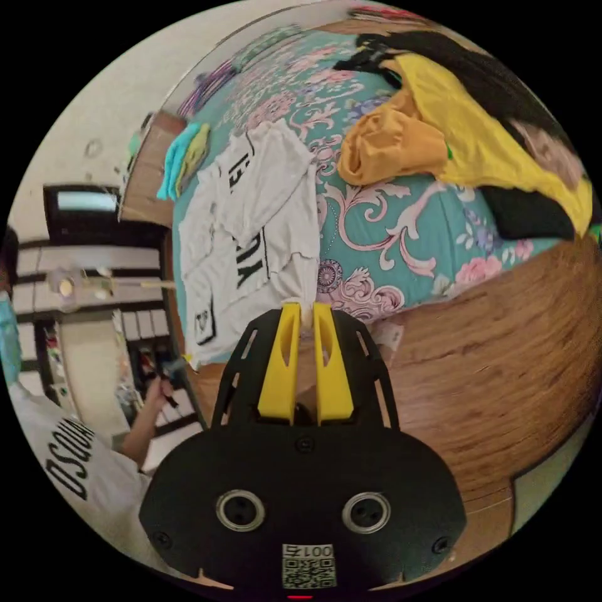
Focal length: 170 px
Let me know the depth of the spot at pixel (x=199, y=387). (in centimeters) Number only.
195
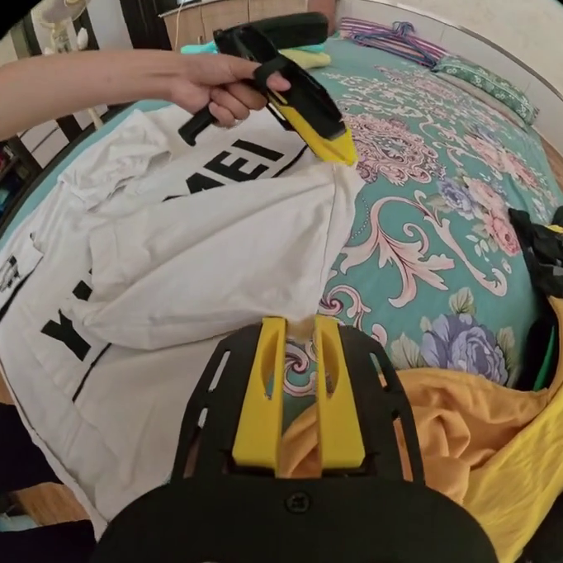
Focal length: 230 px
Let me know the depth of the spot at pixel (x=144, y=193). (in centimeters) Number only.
26
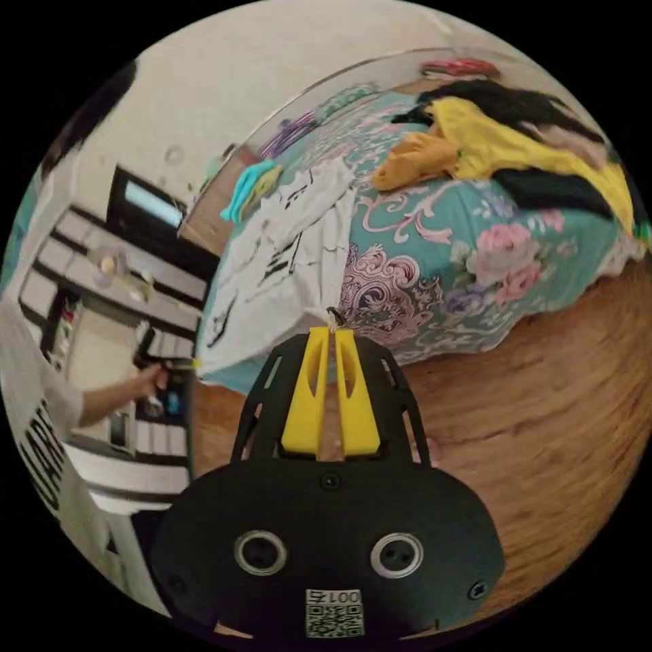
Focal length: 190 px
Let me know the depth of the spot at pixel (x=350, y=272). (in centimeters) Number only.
23
